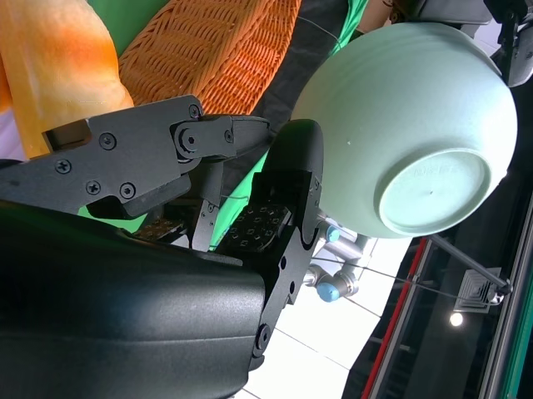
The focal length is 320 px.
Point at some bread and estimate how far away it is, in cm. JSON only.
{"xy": [58, 67], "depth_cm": 12.1}
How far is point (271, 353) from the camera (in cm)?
192.2
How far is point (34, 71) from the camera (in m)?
0.119
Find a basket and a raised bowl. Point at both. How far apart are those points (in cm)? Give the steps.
Basket: at (209, 50), depth ≈ 25.7 cm
Raised bowl: at (408, 134), depth ≈ 22.0 cm
Gap across the image ≈ 16.1 cm
Depth gap = 25.7 - 22.0 = 3.7 cm
Total distance = sqrt(gap across the image^2 + depth gap^2) = sqrt(16.1^2 + 3.7^2) = 16.5 cm
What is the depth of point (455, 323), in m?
3.093
